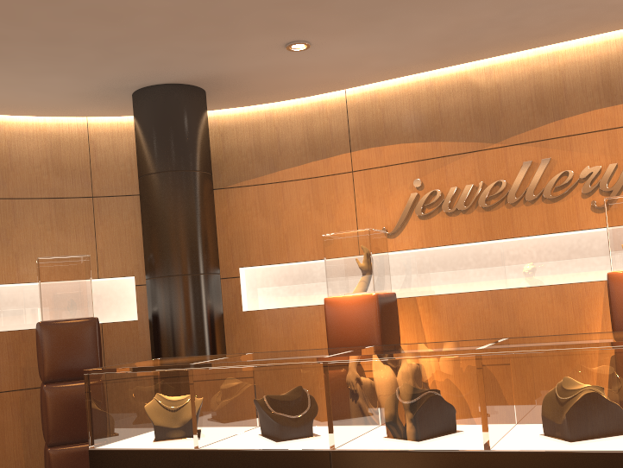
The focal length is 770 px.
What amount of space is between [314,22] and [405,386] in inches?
118

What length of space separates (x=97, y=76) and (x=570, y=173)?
146 inches

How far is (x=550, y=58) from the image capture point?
20.3 ft

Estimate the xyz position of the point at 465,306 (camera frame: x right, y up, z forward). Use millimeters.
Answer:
(1275, -606, 6345)

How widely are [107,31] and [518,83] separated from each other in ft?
10.7

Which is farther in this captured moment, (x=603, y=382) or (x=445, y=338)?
(x=445, y=338)

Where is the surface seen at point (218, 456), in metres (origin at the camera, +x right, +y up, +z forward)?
(-0.40, -0.96, 3.24)

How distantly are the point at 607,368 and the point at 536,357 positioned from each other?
0.78 feet

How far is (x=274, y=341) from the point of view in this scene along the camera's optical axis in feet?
22.8

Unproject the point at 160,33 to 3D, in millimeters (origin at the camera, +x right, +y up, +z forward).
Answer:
(-998, 1319, 5093)

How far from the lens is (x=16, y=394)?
647 centimetres

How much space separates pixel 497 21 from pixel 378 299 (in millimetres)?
2163

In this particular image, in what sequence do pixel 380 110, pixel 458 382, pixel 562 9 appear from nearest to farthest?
pixel 458 382, pixel 562 9, pixel 380 110

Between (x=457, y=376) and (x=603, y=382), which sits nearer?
(x=603, y=382)

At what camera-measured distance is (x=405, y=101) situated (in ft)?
21.9

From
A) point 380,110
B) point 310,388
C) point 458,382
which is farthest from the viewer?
point 380,110

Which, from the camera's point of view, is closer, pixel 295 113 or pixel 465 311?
pixel 465 311

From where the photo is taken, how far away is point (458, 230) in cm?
640

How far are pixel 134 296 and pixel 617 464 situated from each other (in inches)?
201

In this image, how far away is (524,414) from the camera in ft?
8.97

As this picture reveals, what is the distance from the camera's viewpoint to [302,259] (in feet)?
22.8

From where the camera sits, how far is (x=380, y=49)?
5829 millimetres

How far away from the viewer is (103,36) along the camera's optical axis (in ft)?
16.6
